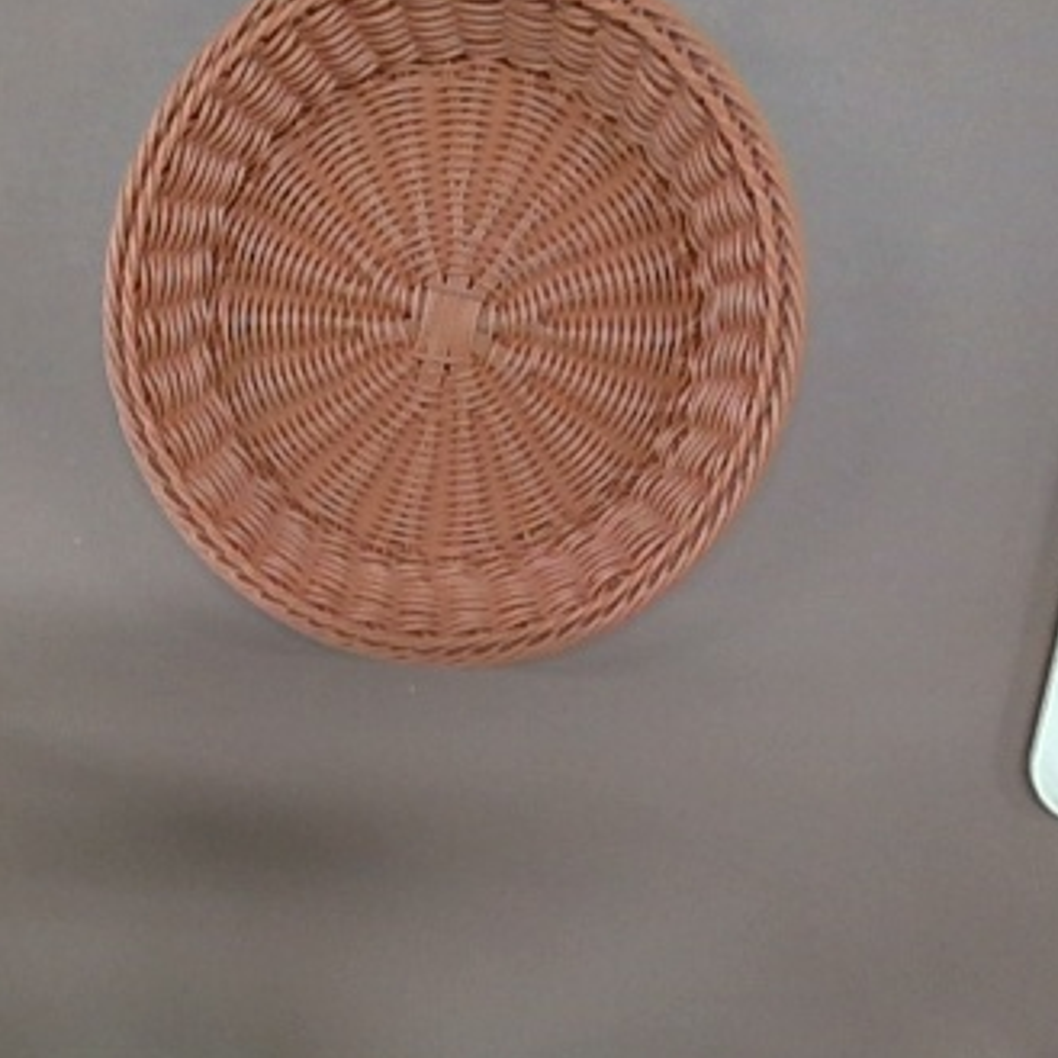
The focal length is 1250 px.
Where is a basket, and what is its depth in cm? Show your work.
Location: (455, 252)
Edges: (107, 300), (802, 300)
Span in the image = 802 - 107 = 695 px
Real span ≈ 28.9 cm
Distance from the camera = focal length × real span / span in the image = 1250 × 28.9 / 695 = 52.0 cm
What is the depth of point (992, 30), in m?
0.528
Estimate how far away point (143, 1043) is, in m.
0.685
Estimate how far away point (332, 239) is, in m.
0.557
